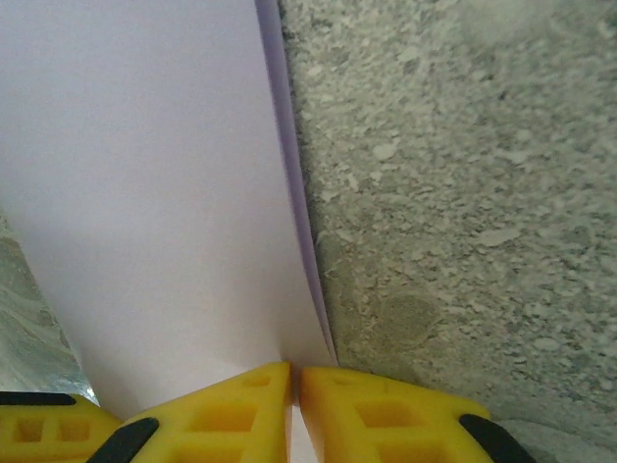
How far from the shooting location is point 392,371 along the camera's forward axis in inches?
3.12

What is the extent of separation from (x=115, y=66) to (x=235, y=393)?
0.071 m

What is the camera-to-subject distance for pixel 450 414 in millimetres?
64

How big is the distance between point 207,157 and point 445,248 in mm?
49

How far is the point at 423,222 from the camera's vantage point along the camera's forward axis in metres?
0.065

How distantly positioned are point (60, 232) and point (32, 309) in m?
0.046

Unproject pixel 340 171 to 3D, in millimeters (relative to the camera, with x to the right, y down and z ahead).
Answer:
(6, -11, 68)

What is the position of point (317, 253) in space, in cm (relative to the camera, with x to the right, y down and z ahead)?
(0.2, 0.4, 7.6)

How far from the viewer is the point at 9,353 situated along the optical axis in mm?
159

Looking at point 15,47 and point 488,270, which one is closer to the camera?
point 488,270

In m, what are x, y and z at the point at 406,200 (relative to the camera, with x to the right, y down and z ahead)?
(0.017, -0.005, 0.065)

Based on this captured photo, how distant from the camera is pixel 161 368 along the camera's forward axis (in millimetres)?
114

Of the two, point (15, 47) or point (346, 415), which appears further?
point (15, 47)

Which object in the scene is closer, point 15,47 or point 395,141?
point 395,141

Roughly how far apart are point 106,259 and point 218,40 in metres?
0.069

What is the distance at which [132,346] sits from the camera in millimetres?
116

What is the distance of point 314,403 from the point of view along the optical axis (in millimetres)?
80

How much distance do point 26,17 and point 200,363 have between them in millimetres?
92

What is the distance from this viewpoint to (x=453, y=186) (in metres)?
0.061

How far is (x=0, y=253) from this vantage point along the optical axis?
0.431 feet
